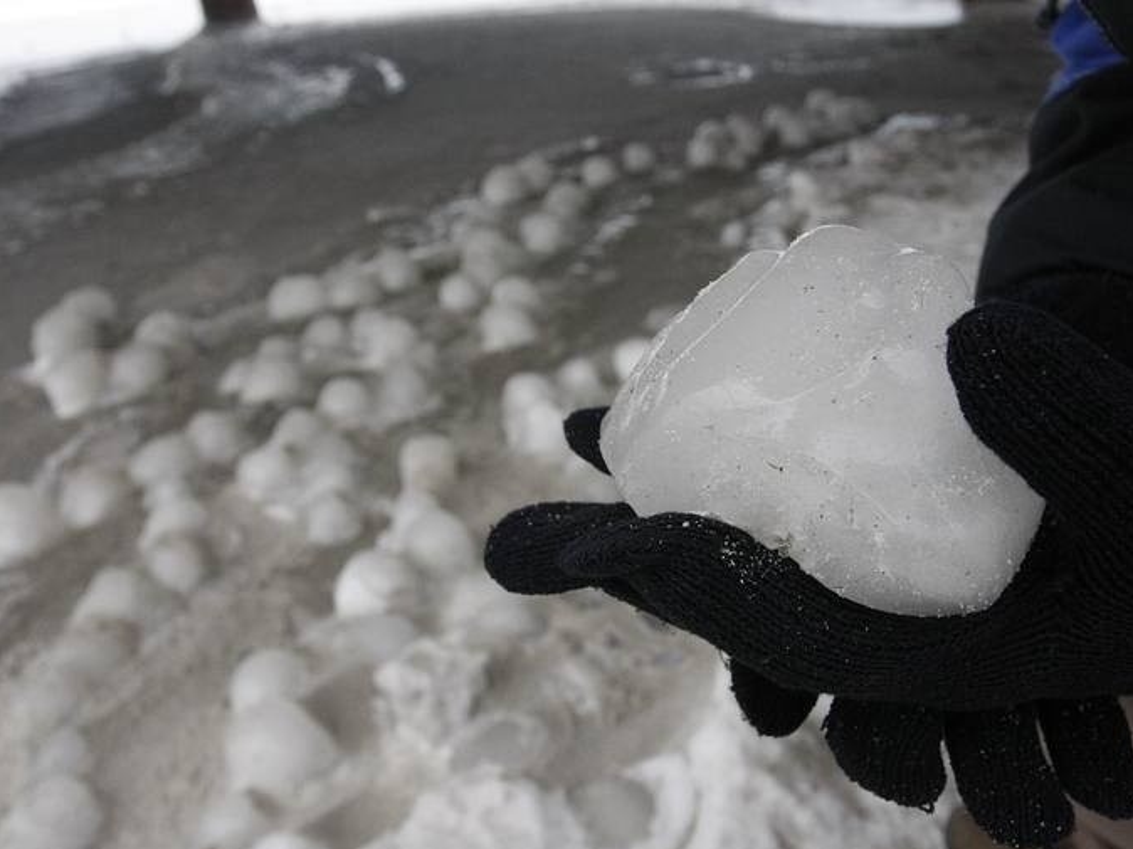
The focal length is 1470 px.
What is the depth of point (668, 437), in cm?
34.2
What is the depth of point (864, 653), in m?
0.312
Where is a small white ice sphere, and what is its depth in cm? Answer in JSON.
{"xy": [827, 426], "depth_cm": 33.2}
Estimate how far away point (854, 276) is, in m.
0.350
